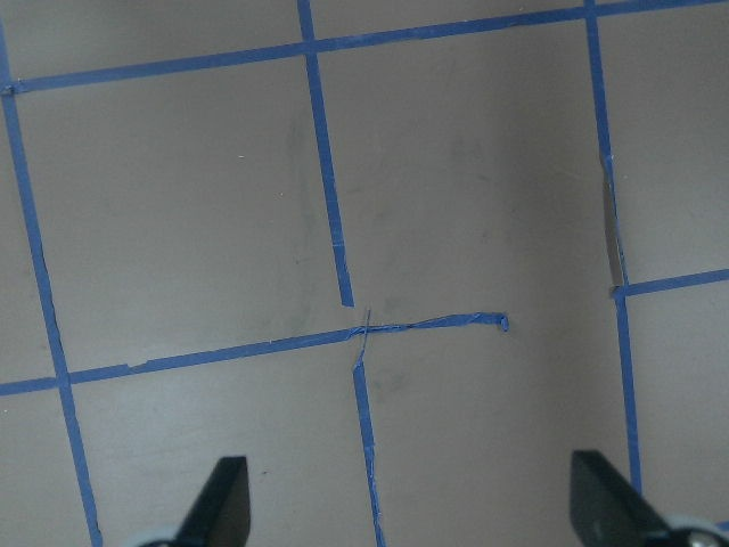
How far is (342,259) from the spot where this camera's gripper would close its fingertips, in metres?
0.298

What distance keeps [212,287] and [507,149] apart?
0.274 m

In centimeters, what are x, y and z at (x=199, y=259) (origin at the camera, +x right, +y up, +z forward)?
(-13.8, 1.4, 44.0)

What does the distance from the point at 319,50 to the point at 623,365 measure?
37.8cm

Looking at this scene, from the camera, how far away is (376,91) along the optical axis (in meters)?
0.435

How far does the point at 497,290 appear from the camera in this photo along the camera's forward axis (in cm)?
45.9

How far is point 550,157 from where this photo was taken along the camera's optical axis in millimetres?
450

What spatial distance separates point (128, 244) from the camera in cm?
43.5

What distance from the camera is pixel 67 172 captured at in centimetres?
42.6

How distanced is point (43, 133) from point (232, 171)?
0.498ft

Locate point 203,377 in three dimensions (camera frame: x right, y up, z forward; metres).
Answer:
(-0.139, -0.087, 0.450)

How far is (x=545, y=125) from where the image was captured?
44.7 cm

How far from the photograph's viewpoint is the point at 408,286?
454 mm

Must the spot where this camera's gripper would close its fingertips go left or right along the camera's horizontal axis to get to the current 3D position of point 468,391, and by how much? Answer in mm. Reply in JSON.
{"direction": "right", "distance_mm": 78}

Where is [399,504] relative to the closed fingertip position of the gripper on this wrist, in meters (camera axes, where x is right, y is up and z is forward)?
(0.017, -0.147, 0.313)

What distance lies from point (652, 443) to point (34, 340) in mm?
548

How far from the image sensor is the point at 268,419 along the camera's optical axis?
0.458m

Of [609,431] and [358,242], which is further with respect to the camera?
[609,431]

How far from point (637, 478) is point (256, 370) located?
1.183 ft

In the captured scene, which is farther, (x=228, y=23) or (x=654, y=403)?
(x=654, y=403)

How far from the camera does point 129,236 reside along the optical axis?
1.426 ft

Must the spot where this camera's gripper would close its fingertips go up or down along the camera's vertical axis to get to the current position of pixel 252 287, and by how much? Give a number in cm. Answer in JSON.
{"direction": "up", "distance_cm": 4.7}

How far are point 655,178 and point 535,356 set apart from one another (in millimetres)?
186

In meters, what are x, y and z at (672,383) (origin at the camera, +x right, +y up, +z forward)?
(0.278, -0.098, 0.478)

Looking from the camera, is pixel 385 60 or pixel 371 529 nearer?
pixel 385 60
